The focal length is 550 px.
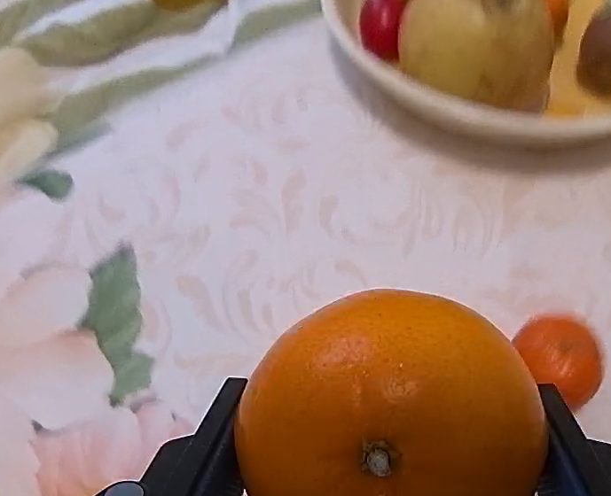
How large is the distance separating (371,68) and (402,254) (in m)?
0.082

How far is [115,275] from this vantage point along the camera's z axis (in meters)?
0.234

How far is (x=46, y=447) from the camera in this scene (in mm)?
200

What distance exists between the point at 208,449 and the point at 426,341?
42mm

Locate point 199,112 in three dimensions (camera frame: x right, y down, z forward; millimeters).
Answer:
(-56, -69, 274)

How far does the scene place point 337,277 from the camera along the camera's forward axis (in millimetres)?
220

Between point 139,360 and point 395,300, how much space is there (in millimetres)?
150

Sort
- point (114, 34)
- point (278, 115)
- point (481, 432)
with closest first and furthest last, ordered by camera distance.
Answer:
point (481, 432), point (278, 115), point (114, 34)

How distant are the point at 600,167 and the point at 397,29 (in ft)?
0.392

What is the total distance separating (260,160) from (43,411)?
0.150 meters

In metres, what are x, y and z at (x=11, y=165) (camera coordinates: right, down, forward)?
(-0.324, -0.088, 0.531)

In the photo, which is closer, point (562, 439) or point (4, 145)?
point (562, 439)

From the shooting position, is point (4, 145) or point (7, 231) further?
point (4, 145)

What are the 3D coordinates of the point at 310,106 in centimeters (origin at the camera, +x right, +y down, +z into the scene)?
(0.2, -7.0, 26.6)

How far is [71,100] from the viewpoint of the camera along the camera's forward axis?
1.849ft

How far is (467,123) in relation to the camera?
21.7 cm

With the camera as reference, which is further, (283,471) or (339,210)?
(339,210)

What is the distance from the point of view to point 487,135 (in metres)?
0.243

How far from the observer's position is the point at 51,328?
226 millimetres

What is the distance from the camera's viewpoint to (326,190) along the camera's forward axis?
24.1cm

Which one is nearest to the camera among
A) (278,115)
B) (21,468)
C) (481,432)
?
(481,432)

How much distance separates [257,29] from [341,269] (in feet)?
1.216

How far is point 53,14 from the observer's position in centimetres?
60.9
